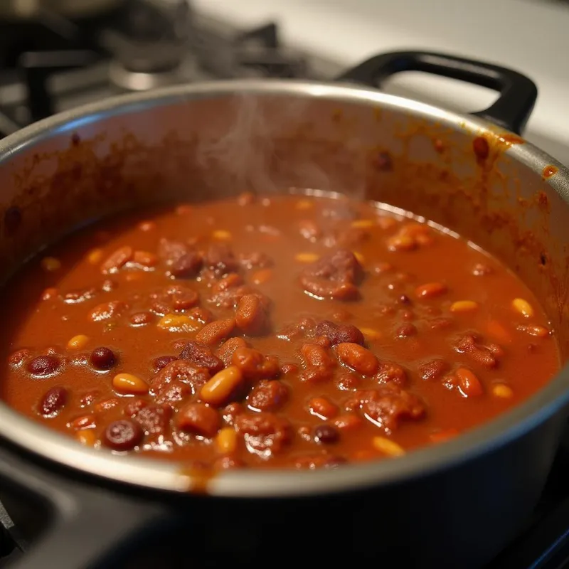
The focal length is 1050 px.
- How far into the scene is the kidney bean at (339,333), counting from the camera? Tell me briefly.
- The distance between the lens and the kidney bean at (339,333) is 42.7 centimetres.
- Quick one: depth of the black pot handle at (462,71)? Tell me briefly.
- The depth of the black pot handle at (462,71) is 47.1 centimetres.
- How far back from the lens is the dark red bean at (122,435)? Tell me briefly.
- The z-distance from the camera to the dark red bean at (122,435) is 37.8 centimetres.
